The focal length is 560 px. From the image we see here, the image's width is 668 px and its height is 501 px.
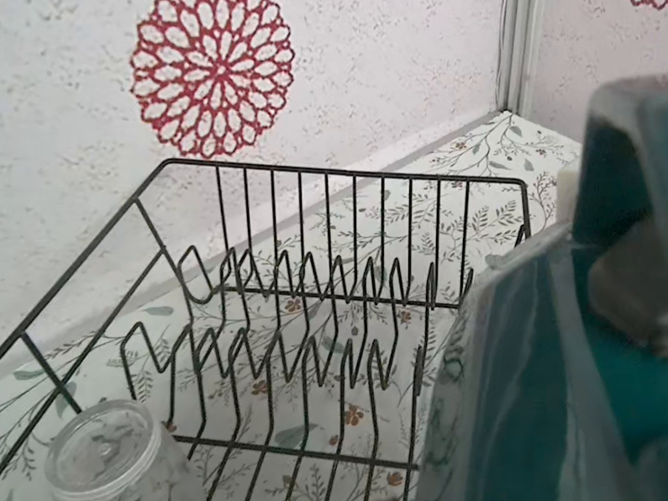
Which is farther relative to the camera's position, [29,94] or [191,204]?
[191,204]

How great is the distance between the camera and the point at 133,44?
19.39 inches

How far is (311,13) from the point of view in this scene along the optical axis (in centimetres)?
57.9

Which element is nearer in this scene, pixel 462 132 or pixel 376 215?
pixel 376 215

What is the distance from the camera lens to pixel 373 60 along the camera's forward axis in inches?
25.83

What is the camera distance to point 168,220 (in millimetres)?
582

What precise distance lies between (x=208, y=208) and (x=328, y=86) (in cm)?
17.8

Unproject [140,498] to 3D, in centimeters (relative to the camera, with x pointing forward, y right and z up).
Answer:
(33.1, -9.6, -12.0)

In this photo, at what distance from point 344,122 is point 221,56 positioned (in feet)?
0.567

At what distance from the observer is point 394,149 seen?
0.738 m

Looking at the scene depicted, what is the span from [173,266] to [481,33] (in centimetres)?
49.2

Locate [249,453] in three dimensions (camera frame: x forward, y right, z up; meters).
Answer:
(0.438, -0.056, -0.136)

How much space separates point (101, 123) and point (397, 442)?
1.116 feet

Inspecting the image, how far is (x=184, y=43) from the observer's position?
0.518m

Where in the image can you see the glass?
(123, 495)

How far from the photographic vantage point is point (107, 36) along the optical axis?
479 mm

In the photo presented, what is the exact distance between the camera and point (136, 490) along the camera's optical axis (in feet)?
1.071

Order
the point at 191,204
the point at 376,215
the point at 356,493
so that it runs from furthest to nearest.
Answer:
the point at 376,215, the point at 191,204, the point at 356,493
